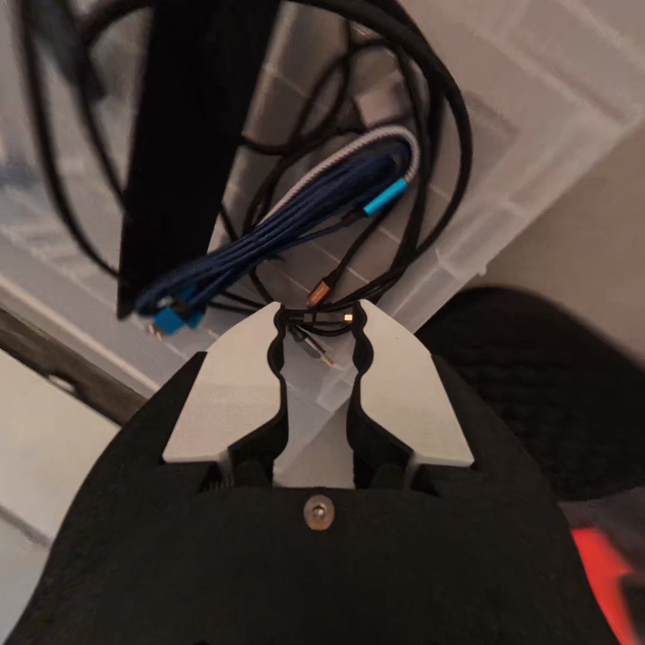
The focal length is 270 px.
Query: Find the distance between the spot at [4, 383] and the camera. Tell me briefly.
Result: 210.6 centimetres or so.
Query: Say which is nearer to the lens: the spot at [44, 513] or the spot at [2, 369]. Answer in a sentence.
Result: The spot at [44, 513] is the nearer one.
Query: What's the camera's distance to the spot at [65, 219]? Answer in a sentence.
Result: It's about 10.6 centimetres away.
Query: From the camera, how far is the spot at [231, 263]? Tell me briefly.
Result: Roughly 15.5 centimetres.
